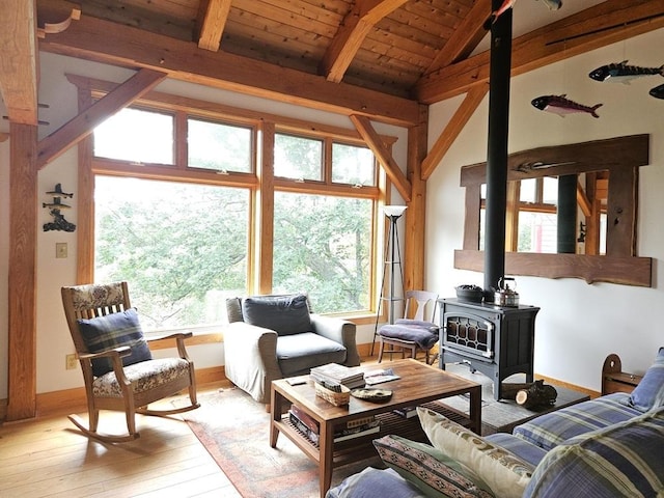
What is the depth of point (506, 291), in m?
3.496
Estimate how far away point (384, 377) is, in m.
2.820
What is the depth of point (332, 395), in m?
2.324
